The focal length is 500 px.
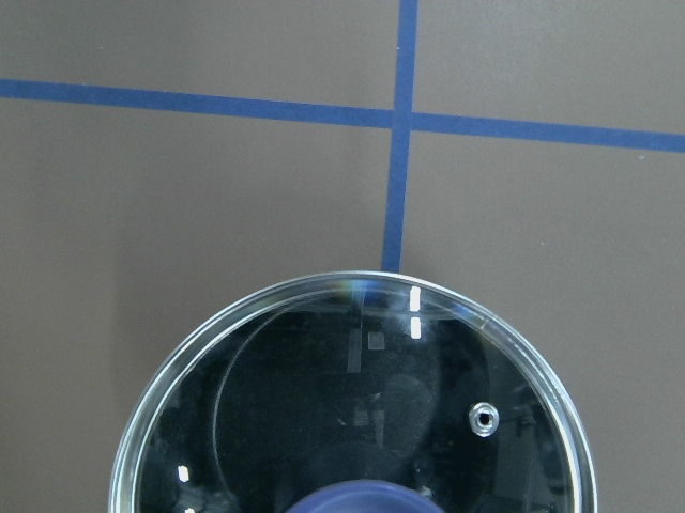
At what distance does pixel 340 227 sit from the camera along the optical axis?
26.8 cm

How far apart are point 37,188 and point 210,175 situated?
0.092 metres

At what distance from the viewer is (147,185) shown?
10.49 inches

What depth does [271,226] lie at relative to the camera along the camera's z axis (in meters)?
0.267

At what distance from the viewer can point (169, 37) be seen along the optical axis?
267 millimetres

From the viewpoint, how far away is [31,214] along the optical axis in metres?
0.265

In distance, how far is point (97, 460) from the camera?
26.5cm

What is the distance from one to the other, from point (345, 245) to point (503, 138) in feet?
0.340

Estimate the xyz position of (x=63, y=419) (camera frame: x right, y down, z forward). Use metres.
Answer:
(-0.149, 0.086, 0.265)

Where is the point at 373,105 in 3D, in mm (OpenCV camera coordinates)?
(16, -83, 268)

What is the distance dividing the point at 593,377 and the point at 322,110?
0.207 meters

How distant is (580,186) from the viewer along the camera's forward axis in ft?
0.886

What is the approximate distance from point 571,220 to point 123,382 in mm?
257

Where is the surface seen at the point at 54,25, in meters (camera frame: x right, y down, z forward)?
(-0.155, -0.126, 0.266)

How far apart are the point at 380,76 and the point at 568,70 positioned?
10.3 centimetres

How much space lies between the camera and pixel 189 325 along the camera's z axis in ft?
0.875

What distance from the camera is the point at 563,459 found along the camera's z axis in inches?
8.11

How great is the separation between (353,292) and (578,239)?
14.0 centimetres
